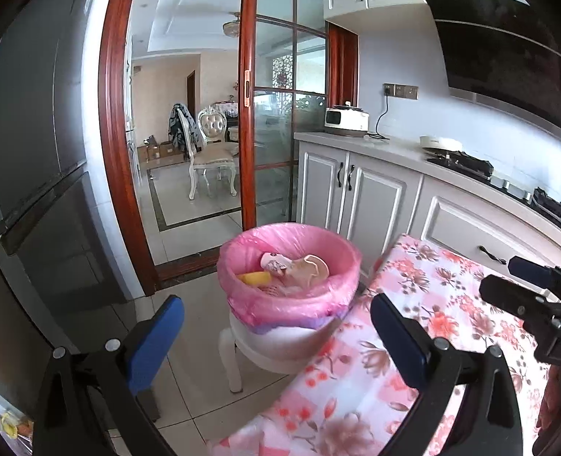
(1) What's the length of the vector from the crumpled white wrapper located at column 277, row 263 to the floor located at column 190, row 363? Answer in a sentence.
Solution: The 3D distance between the crumpled white wrapper located at column 277, row 263 and the floor located at column 190, row 363 comes to 0.698 meters.
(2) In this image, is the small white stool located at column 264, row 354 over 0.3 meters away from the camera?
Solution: Yes
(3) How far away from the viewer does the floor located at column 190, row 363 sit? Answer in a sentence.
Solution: The floor located at column 190, row 363 has a depth from the camera of 0.783 meters.
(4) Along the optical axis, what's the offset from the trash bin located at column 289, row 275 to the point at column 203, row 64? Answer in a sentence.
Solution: From the camera, the point at column 203, row 64 is more distant than the trash bin located at column 289, row 275 by 3.120 meters.
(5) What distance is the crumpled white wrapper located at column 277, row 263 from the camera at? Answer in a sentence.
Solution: Relative to the camera, the crumpled white wrapper located at column 277, row 263 sits at a depth of 0.469 meters.
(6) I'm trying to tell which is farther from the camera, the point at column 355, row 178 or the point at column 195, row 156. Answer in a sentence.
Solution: Of the point at column 355, row 178 and the point at column 195, row 156, the camera is farther from the point at column 195, row 156.
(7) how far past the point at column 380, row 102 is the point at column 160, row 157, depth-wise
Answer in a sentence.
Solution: From the camera, the point at column 160, row 157 is more distant than the point at column 380, row 102 by 3.301 meters.
